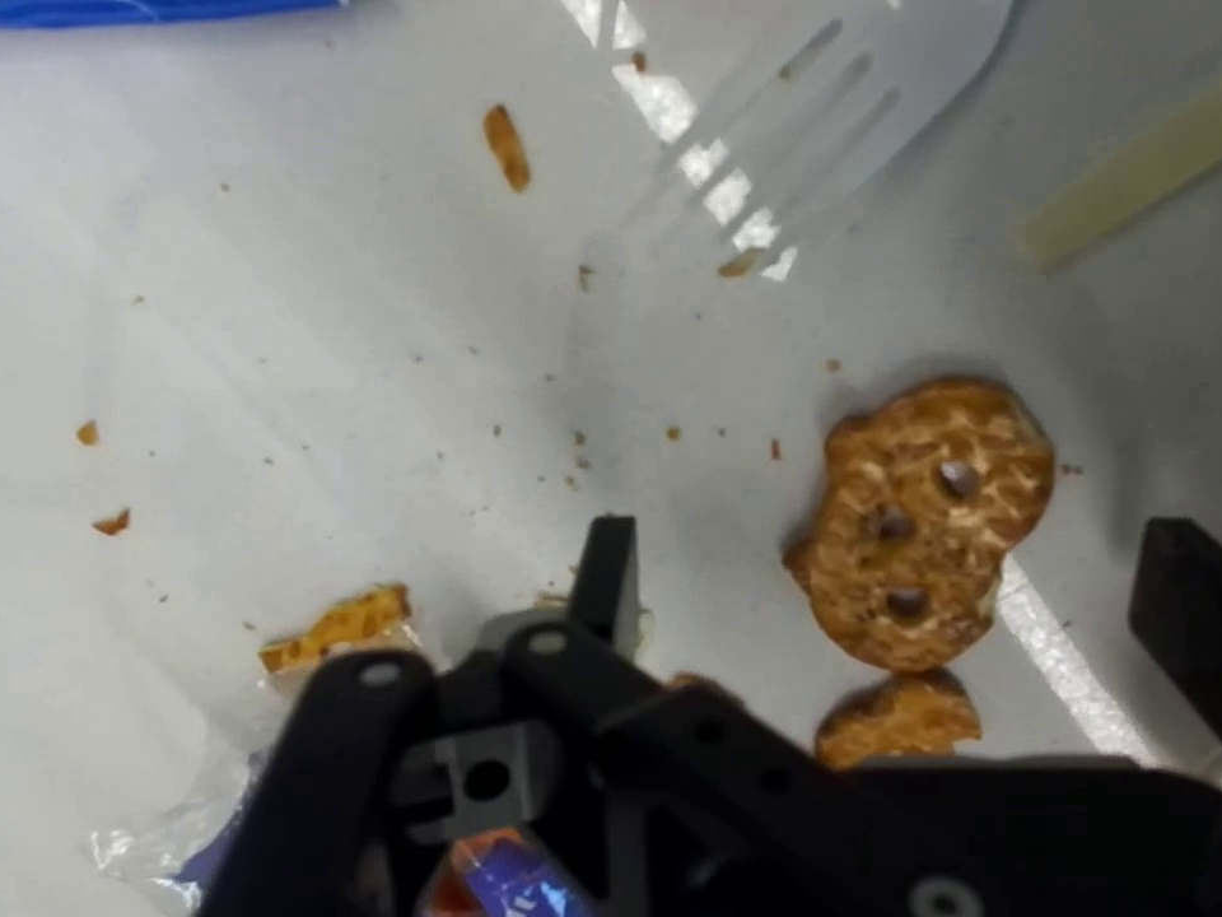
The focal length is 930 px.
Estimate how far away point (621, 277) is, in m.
0.164
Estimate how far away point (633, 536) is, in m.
0.146
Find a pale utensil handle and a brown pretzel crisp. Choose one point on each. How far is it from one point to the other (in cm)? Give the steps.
Pale utensil handle: at (1208, 129), depth ≈ 14.3 cm
Brown pretzel crisp: at (931, 524), depth ≈ 16.8 cm
Difference across the image ≈ 7.2 cm
Depth difference = 16.8 − 14.3 = 2.5 cm
Distance = √(difference across the image² + depth difference²) = √(7.2² + 2.5²) = 7.6 cm
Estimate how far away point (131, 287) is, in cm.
17.5
